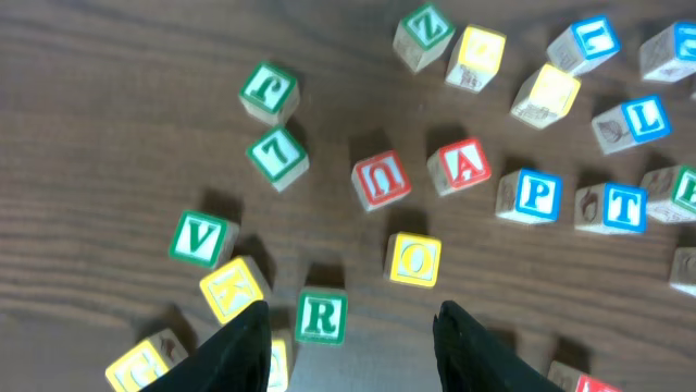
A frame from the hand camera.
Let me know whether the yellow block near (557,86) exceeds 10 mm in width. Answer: yep
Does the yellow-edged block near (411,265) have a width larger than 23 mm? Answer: yep
